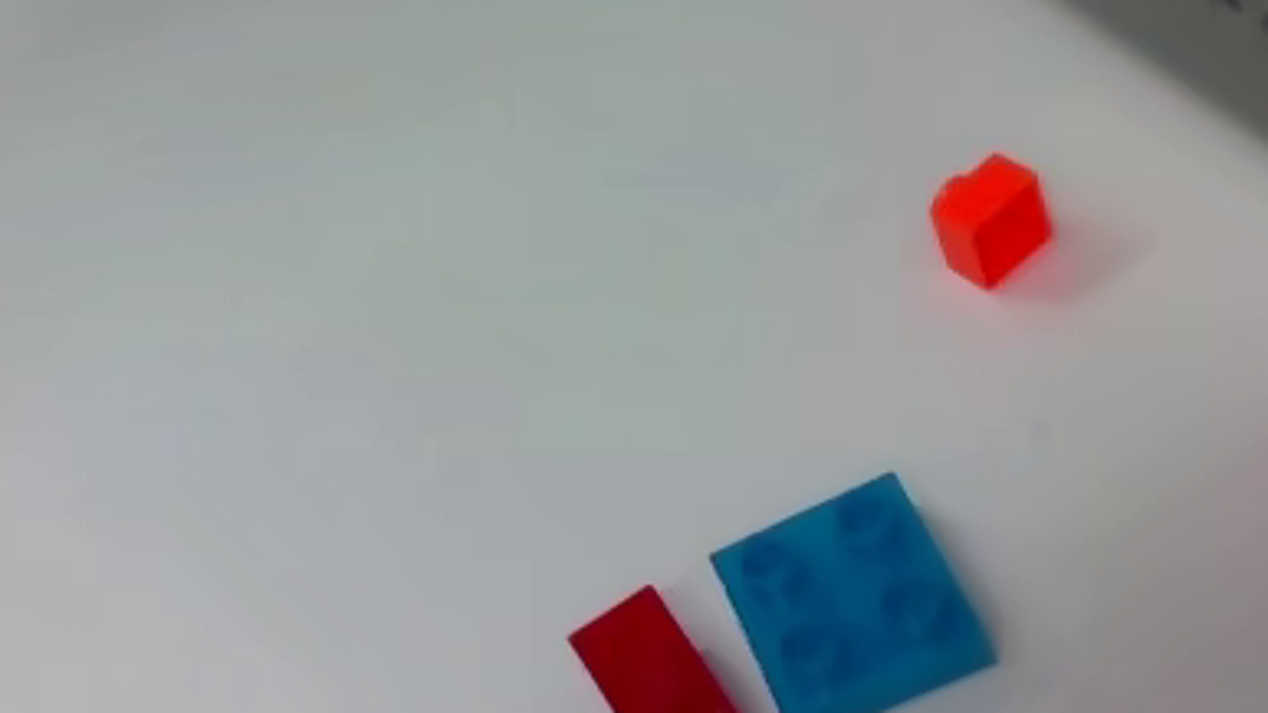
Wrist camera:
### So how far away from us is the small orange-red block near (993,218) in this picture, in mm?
~325 millimetres

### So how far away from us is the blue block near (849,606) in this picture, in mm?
~295 millimetres

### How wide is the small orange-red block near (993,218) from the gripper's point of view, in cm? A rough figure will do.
~2 centimetres

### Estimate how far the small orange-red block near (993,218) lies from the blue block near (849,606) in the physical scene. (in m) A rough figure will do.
~0.07 metres

